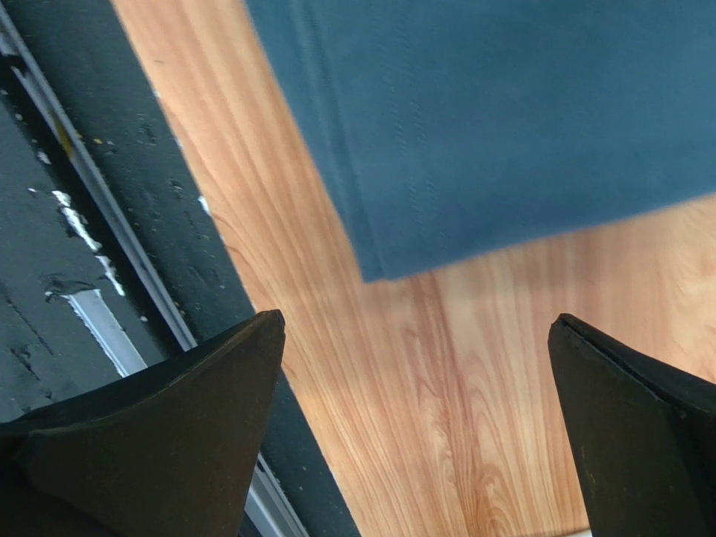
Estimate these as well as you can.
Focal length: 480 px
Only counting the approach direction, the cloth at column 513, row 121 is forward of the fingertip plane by 4.6 cm.
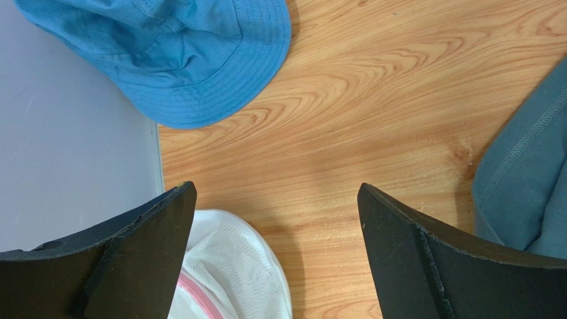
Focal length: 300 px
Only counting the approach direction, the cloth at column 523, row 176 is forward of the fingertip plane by 5.3 cm.
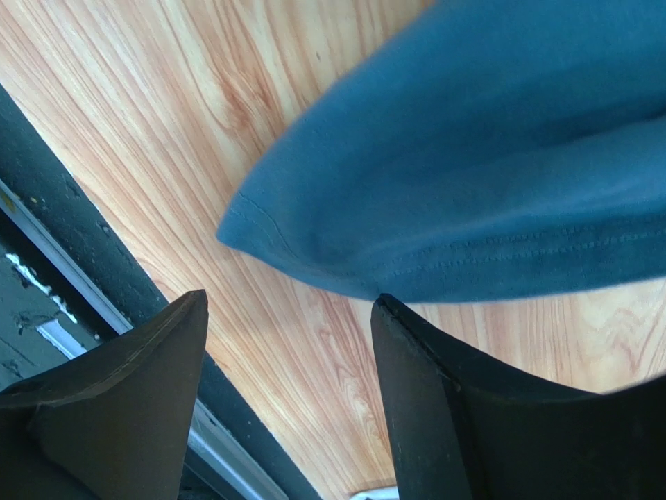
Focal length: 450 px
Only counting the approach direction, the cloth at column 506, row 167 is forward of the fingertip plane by 2.3 cm.
